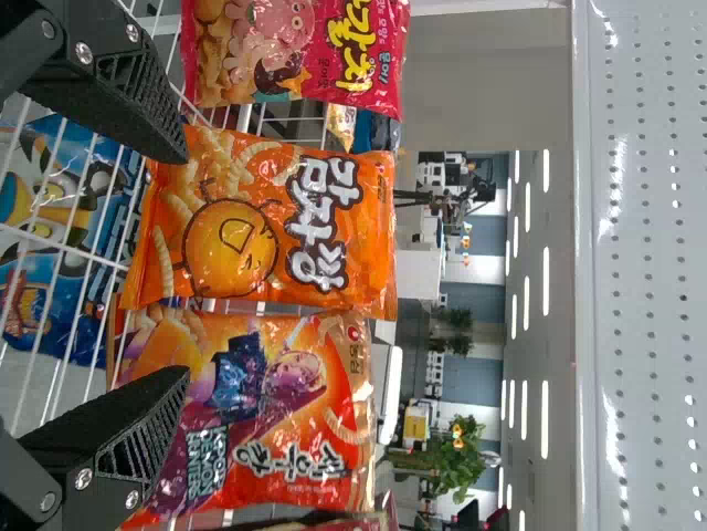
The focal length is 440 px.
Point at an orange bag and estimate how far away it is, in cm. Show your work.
Location: (261, 220)
Opposite edges: (142, 216), (394, 226)
Span in the image = √((394 − 142)² + (226 − 216)²) = 252 px
Actual span ≈ 21.4 cm
Distance from the camera = focal length × actual span ÷ span in the image = 440 × 21.4 ÷ 252 = 37.4 cm
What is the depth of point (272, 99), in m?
0.421
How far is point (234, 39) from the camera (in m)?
0.388
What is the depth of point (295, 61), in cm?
40.4
